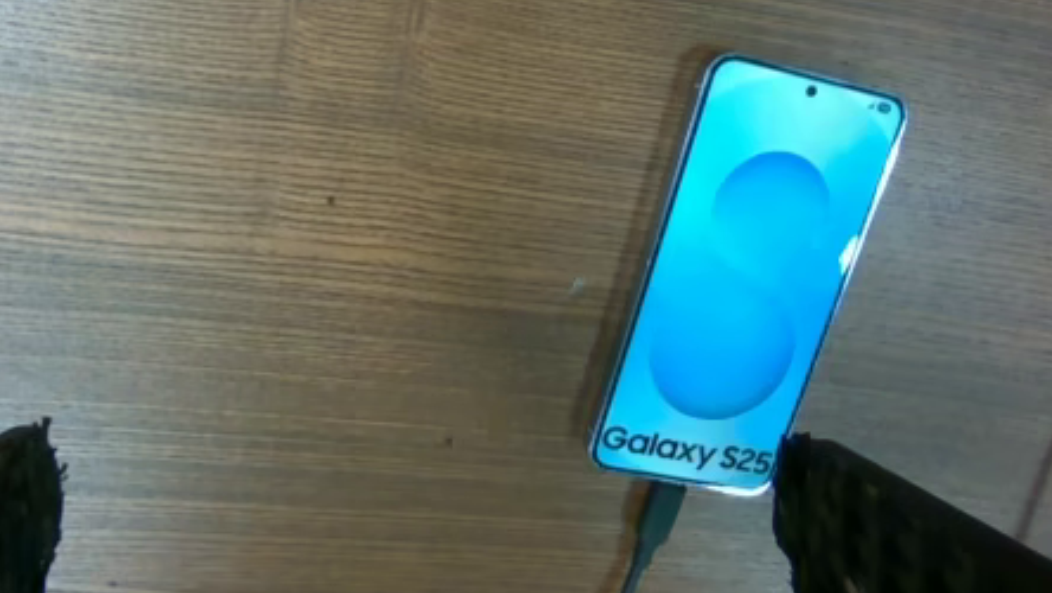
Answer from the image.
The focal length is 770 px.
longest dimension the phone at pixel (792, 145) Roughly 144 mm.
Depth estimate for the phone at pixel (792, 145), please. Roughly 244 mm.
